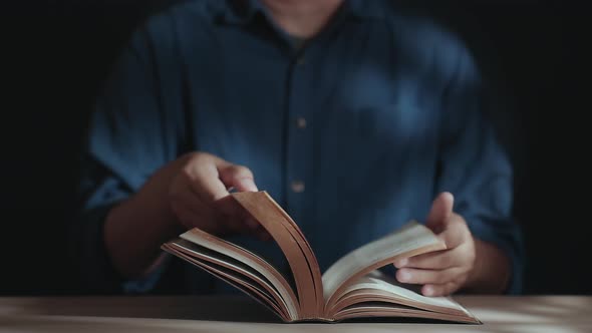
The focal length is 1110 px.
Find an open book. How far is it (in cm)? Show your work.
Pixel: (309, 285)
Edge pixels: (168, 243), (478, 321)
Size in the image = √((478 - 168)² + (321 - 243)²) = 320 px
True size ≈ 29.0 cm
Distance from the camera = focal length × true size / size in the image = 1110 × 29.0 / 320 = 100.6 cm
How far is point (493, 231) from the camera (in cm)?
144.5
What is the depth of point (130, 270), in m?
1.389
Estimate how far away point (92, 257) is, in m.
1.379
